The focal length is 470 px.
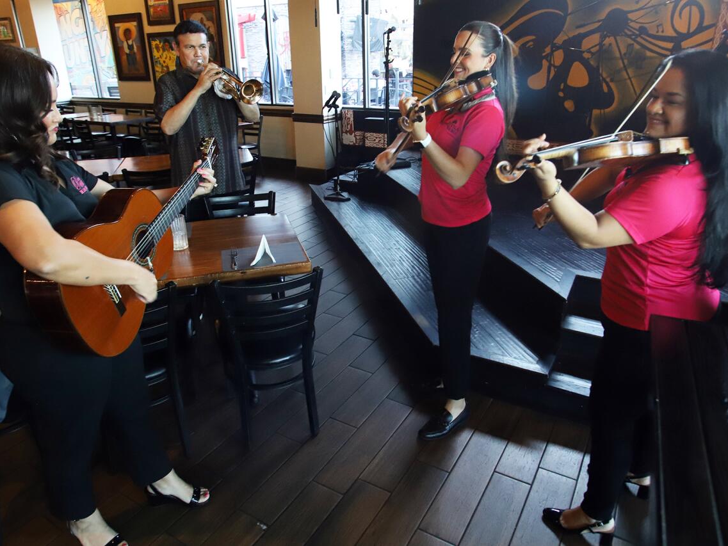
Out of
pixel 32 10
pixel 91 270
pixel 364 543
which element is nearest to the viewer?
pixel 91 270

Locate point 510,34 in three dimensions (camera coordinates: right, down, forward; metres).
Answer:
(1.32, -2.14, 4.19)

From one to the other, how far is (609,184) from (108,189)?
1.66 meters

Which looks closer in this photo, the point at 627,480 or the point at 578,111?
the point at 627,480

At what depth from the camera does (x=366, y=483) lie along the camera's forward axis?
73.2 inches

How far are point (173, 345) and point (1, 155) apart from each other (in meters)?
0.96

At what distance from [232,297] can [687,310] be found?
1.46m

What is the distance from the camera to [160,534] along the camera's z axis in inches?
65.0

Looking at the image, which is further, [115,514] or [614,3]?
[614,3]

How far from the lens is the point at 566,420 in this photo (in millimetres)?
2182

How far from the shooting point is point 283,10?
681 centimetres

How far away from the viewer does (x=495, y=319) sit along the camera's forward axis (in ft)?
8.94

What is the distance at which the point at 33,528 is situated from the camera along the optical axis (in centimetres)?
168

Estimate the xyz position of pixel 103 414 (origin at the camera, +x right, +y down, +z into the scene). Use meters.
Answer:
(-0.82, 0.45, 1.47)

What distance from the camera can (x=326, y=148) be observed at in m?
6.57

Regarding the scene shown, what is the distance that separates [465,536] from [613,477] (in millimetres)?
539

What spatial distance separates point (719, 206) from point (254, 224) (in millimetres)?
2005

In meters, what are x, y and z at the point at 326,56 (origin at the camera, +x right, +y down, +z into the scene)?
(-0.48, -2.83, 6.08)

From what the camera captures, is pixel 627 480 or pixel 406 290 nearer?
pixel 627 480

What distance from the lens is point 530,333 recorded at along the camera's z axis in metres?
2.52

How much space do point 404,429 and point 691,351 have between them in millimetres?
1314

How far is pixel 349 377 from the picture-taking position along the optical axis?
8.29 ft

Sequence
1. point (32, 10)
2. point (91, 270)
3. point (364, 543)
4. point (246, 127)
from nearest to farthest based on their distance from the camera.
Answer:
point (91, 270), point (364, 543), point (246, 127), point (32, 10)
